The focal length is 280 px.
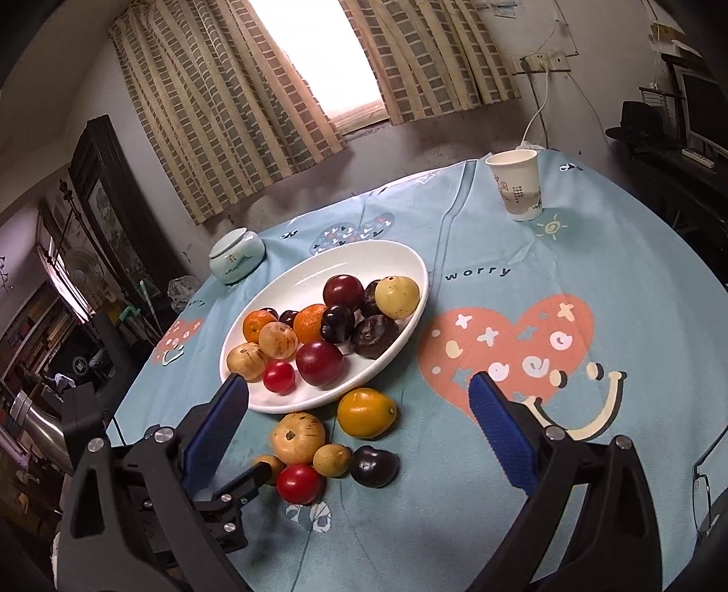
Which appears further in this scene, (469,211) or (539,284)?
(469,211)

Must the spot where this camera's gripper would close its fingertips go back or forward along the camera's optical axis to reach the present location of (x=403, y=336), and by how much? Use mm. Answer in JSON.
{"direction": "forward", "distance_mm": 81}

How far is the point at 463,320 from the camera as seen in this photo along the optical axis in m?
0.243

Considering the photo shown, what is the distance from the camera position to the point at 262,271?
1.788 feet

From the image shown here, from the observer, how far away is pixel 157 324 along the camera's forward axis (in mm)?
1485

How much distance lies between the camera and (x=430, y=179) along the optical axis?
521 mm

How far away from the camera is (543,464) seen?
5.6 cm

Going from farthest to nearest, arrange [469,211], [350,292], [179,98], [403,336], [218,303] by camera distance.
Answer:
[179,98] > [218,303] > [469,211] > [350,292] > [403,336]

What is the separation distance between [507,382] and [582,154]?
1.171 meters

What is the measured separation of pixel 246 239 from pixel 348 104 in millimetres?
726

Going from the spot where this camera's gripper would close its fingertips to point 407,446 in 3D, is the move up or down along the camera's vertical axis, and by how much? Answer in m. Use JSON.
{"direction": "down", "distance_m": 0.068}

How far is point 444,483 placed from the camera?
0.143 metres

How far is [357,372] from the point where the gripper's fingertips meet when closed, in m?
0.113

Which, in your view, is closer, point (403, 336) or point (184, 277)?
point (403, 336)

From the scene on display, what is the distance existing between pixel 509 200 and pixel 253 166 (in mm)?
988

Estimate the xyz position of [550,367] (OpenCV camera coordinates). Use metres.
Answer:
(0.139, 0.051, 0.166)

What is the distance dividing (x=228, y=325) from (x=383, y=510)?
14.98 inches

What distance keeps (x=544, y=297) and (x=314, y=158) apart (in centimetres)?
94.6

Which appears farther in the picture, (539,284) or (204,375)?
(204,375)

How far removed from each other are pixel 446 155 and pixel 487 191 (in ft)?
2.162

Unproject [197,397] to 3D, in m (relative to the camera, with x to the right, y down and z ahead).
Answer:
(-0.220, 0.134, 0.313)

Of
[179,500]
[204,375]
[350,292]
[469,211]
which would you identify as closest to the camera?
[179,500]

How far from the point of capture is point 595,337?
0.518 ft

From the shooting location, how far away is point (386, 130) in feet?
3.029

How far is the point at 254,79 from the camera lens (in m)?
0.757

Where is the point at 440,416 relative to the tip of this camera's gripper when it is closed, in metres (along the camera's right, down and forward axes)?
(0.057, 0.049, 0.054)

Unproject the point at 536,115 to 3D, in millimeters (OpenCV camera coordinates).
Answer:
(615, -635, 682)
